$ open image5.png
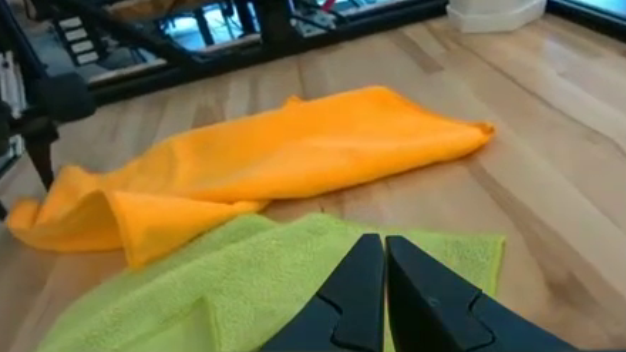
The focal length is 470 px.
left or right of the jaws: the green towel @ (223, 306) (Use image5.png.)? left
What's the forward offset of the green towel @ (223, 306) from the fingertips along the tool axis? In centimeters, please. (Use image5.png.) roughly 13.9cm
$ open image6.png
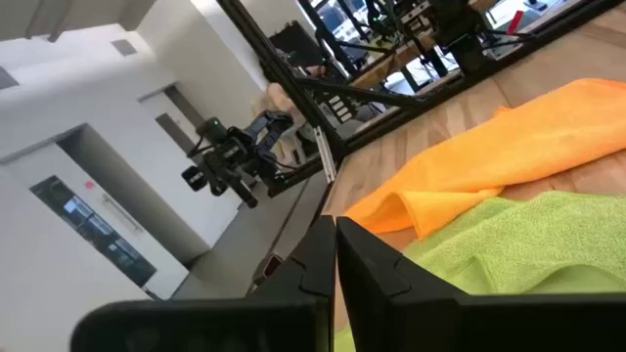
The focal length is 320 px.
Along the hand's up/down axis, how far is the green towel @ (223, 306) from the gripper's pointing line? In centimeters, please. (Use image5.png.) 11.6cm down
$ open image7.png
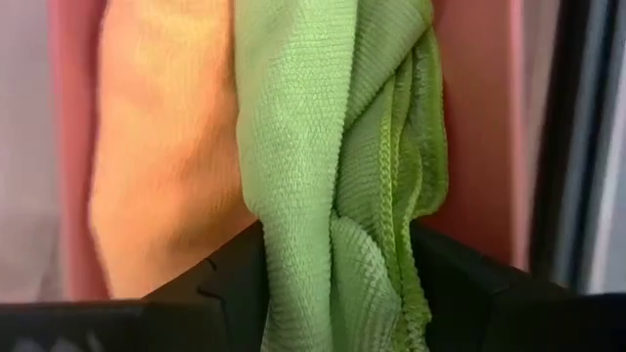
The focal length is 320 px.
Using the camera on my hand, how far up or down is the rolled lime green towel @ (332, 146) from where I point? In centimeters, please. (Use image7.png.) 3.0cm up
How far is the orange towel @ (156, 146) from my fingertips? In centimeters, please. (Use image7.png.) roughly 7.0cm
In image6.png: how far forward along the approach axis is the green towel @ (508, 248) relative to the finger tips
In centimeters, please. roughly 15.2cm
